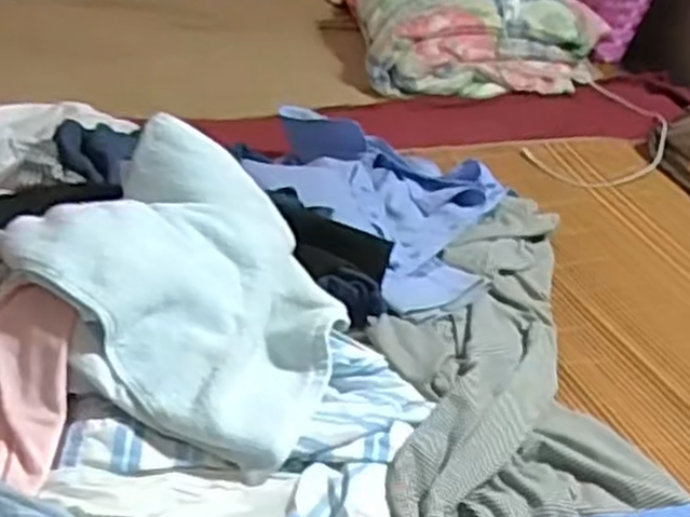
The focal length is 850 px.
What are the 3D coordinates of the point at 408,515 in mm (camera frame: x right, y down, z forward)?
(45, 180, 596)

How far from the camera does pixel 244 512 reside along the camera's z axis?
602mm

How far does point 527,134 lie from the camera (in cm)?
136.8

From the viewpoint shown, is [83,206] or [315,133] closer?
[83,206]

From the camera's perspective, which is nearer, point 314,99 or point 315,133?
point 315,133

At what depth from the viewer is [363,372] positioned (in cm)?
75.7

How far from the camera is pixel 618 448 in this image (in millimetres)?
691

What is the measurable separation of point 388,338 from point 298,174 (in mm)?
338

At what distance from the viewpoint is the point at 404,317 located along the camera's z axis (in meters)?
0.866

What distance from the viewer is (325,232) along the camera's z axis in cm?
89.5

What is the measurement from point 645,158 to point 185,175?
74.2 centimetres

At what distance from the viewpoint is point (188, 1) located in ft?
6.631

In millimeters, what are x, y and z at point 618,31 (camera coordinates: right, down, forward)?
(551, -459, 1678)

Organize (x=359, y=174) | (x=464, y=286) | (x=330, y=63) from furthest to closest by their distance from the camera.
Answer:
(x=330, y=63), (x=359, y=174), (x=464, y=286)

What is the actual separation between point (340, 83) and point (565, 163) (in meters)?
0.487

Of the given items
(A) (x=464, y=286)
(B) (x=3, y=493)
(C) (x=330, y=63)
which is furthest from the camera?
(C) (x=330, y=63)

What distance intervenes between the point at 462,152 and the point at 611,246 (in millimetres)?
308

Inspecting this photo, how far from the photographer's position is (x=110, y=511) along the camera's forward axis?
1.905ft

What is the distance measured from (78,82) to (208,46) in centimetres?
30.5

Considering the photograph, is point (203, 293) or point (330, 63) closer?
point (203, 293)

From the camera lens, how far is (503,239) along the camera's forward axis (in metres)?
1.022

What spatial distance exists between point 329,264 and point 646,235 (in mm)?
467

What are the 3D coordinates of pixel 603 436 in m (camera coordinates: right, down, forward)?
(0.220, 0.152, 0.705)
